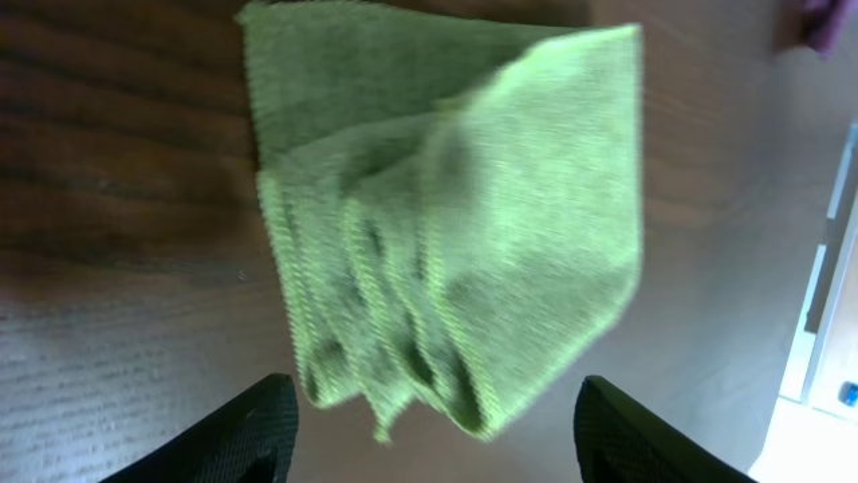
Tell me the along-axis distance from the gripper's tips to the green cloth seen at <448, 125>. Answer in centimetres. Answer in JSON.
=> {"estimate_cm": 5.6}
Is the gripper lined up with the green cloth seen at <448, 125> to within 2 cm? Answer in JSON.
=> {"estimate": false}
